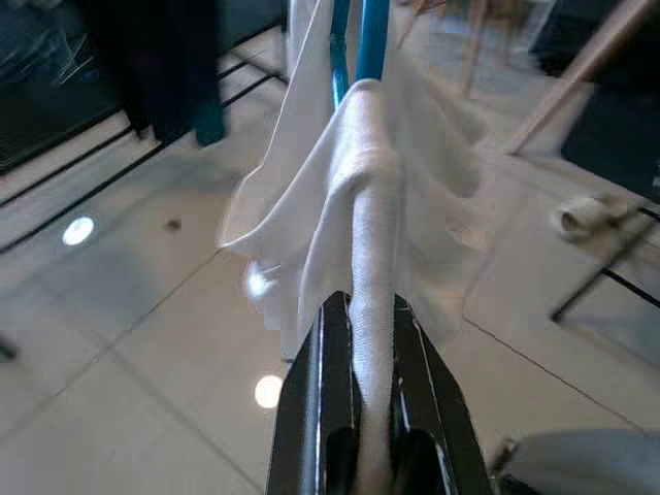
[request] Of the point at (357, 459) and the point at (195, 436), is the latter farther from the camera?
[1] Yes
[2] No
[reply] 1
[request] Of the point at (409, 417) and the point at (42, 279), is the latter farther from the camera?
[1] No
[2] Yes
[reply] 2
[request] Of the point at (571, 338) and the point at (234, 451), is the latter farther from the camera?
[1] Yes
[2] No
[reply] 2
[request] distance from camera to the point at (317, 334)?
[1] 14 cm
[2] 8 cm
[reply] 2
